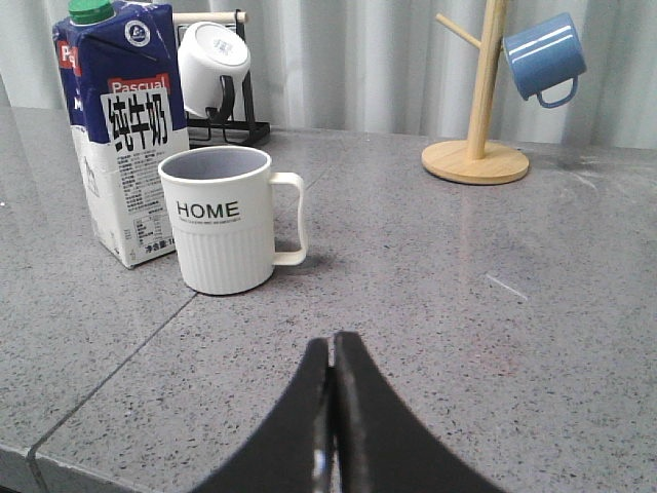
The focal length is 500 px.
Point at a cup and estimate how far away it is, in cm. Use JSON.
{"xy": [218, 187], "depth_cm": 34.6}
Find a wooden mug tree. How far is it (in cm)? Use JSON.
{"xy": [477, 161], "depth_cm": 61.6}
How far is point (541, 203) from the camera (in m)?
0.54
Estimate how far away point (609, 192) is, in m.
0.56
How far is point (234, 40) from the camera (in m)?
0.66
